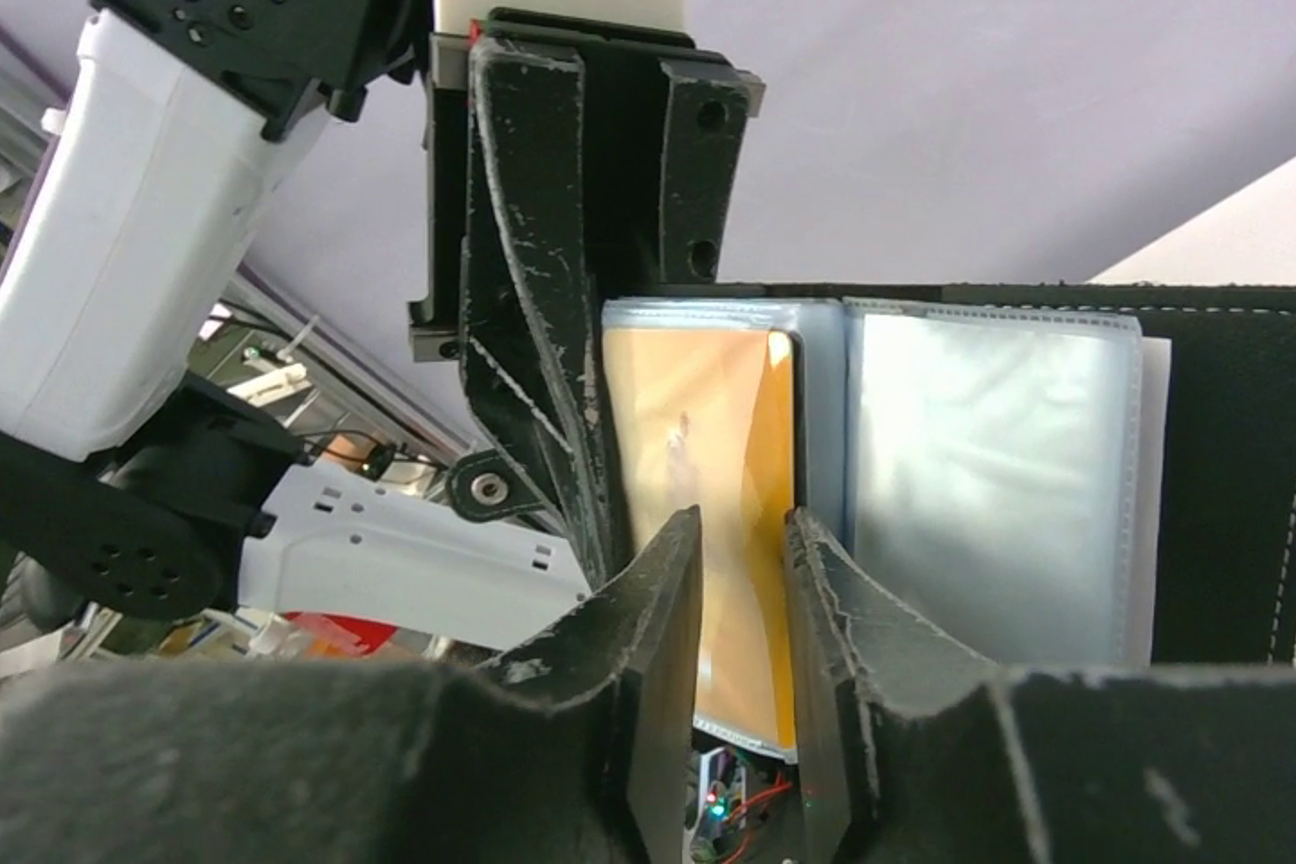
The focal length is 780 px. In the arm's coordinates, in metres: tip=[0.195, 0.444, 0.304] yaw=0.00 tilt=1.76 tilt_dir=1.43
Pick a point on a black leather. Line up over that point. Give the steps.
Black leather: pixel (1260, 337)
Going straight down, the gripper lands at: (747, 527)
Offset right in the picture: about 0.090 m
Offset up in the picture: about -0.007 m, after correcting for the viewing angle (in raw pixels, the point is above the landing spot)
Picture right, in the arm's axes = (cos(yaw), sin(yaw)) = (cos(0.00), sin(0.00)) = (1.000, 0.000)
Picture up, in the arm's axes = (-sin(yaw), cos(yaw)) = (0.000, 1.000)
Move = offset right * picture right + offset up * picture up = 0.090 * (1.000, 0.000) + (-0.007) * (0.000, 1.000) = (0.090, -0.007) m
New position = tip + move = (0.195, 0.444) + (0.090, -0.007) = (0.285, 0.437) m
Distance to move = sqrt(0.090^2 + (-0.007)^2) = 0.090 m
Lined up before moving (within 0.02 m)? 0.090 >= 0.02, so no
